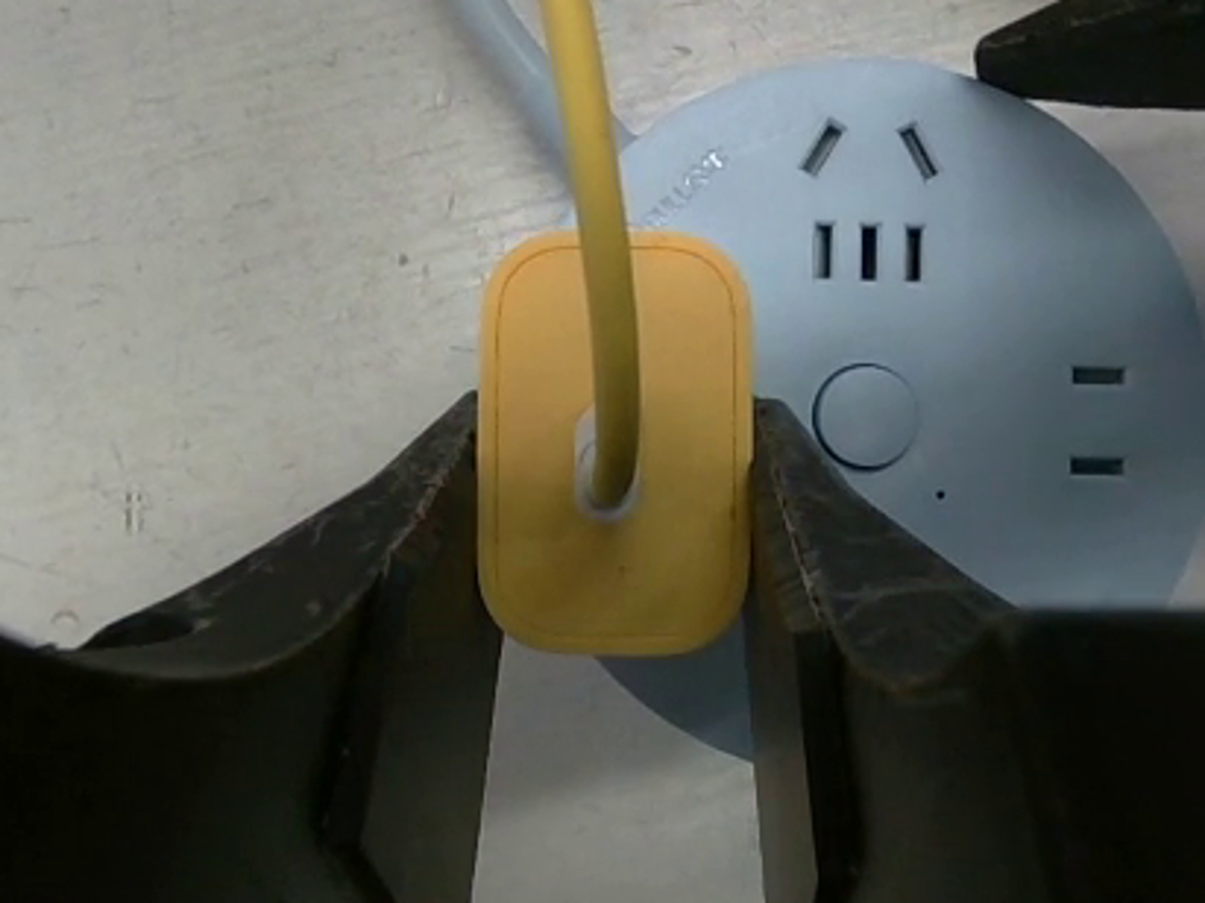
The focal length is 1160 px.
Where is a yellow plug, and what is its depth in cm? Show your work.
Pixel: (643, 579)
Opposite edges: (479, 444), (749, 444)
Size in the image = 749 - 479 = 270 px
Real size: about 2.7 cm
Distance from the camera = focal length * real size / size in the image = 1160 * 2.7 / 270 = 11.6 cm
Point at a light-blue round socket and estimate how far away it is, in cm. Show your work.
Pixel: (974, 312)
Opposite edges: (738, 83), (1195, 539)
Size in the image = sqrt((1195 - 738)^2 + (539 - 83)^2) = 646 px
Real size: about 8.9 cm
Distance from the camera = focal length * real size / size in the image = 1160 * 8.9 / 646 = 16.0 cm
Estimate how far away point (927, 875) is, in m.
0.050
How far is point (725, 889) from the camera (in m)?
0.183
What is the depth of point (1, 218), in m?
0.181
